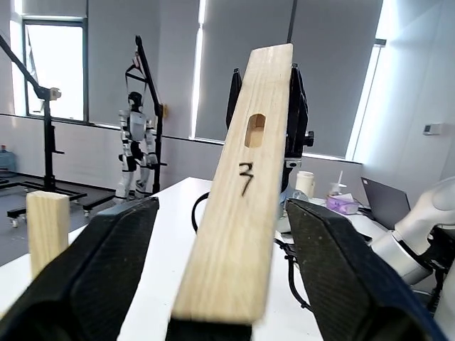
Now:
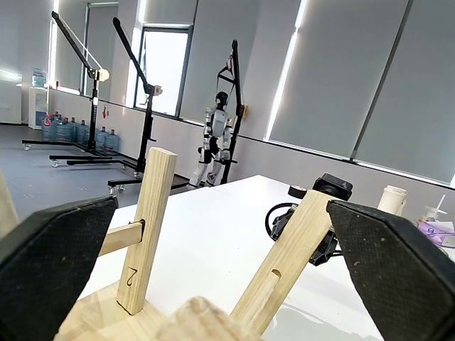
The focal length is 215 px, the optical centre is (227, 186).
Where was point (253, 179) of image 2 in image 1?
[184, 183]
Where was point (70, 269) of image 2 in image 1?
on the gripper
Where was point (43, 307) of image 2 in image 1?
on the gripper
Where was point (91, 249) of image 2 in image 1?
on the gripper
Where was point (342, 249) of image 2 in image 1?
on the gripper
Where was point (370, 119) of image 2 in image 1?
hidden
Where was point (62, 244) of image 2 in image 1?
on the gripper
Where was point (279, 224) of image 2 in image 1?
moved
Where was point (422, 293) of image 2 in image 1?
on the gripper
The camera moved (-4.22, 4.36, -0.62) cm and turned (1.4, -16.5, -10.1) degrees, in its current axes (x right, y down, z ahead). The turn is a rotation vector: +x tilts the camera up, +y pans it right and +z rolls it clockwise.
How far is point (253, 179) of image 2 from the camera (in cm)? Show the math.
Same point in image 1: (184, 183)
Lens distortion: small
Without the rotation = (184, 183) rotated by (-1.4, 16.5, 10.1) degrees = (247, 186)
Shift in y = 186 - 179 = 7 px, too small to triangulate
Estimated depth: about 134.2 cm
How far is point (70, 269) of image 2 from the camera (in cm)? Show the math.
Same point in image 1: it moves with the camera, so can't triangulate
Estimated depth: about 6.9 cm
